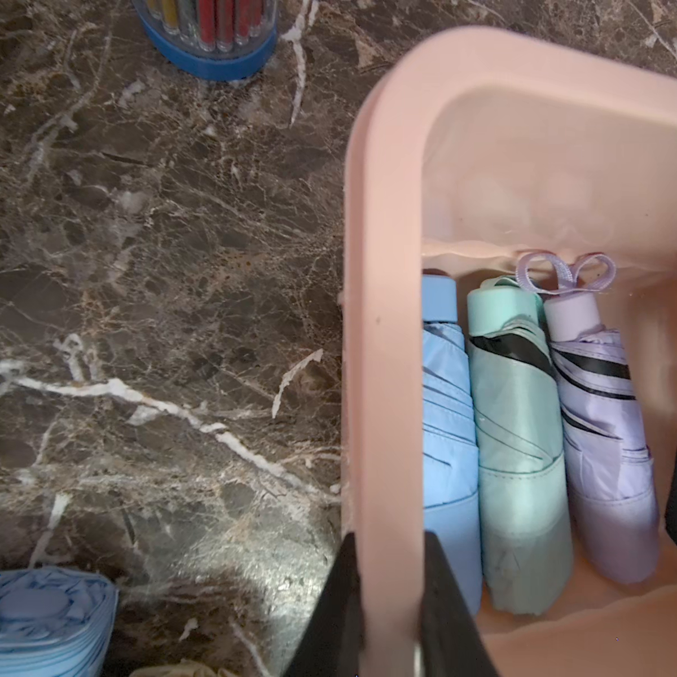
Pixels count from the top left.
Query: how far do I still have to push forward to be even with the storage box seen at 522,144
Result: about 5.2 cm
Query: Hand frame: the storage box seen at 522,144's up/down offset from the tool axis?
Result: 8.5 cm up
